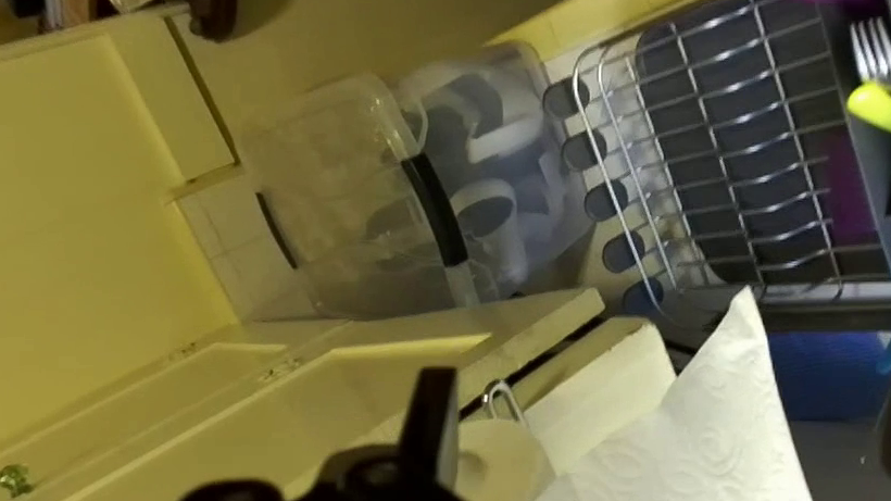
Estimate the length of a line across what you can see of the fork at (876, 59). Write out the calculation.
Actual size: about 5.0 cm
Endpoints: (862, 22), (888, 90)
Size in the image = sqrt((888 - 862)^2 + (90 - 22)^2) = 73 px
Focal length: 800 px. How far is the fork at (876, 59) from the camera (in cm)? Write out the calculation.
Depth = focal length * actual size / size in the image = 800 * 5.0 / 73 = 54.8 cm
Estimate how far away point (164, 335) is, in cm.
124.0
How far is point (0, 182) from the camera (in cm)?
112.0
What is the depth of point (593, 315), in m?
0.588
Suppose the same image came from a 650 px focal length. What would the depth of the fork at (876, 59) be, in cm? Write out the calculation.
Depth = focal length * actual size / size in the image = 650 * 5.0 / 73 = 44.5 cm
